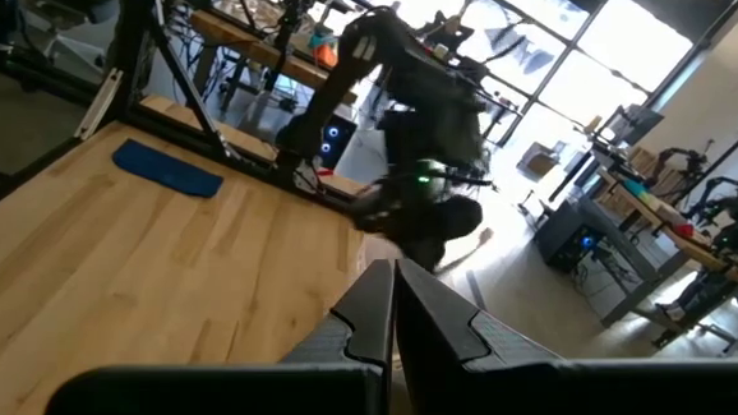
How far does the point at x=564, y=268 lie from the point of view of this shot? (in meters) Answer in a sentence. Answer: The camera sees the point at x=564, y=268 at a depth of 3.693 m.
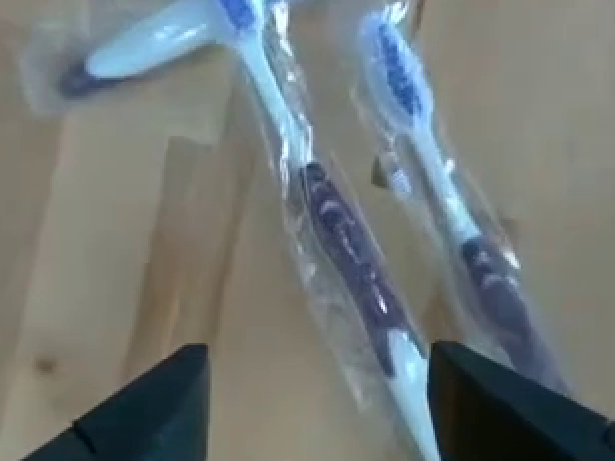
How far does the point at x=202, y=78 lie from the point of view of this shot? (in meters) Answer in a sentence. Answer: The camera sees the point at x=202, y=78 at a depth of 0.180 m.
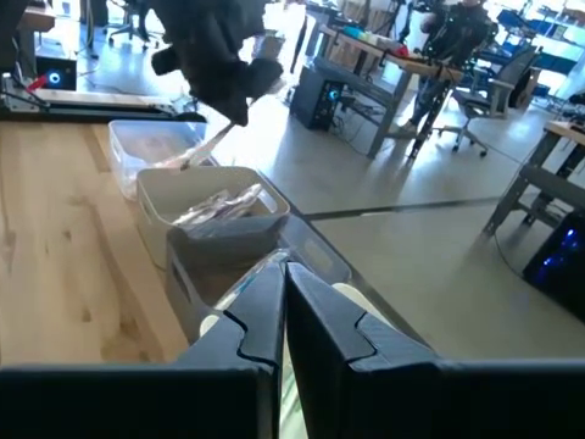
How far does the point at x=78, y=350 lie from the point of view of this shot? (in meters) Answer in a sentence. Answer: The camera sees the point at x=78, y=350 at a depth of 0.375 m.
